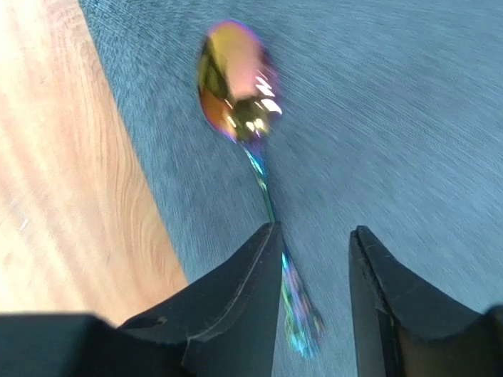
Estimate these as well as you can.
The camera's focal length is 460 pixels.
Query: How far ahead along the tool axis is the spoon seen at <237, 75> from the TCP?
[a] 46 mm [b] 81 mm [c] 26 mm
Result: [b] 81 mm
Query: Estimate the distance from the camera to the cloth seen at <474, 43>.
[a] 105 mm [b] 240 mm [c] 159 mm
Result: [b] 240 mm
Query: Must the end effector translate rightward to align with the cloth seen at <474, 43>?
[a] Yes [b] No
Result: [a] Yes
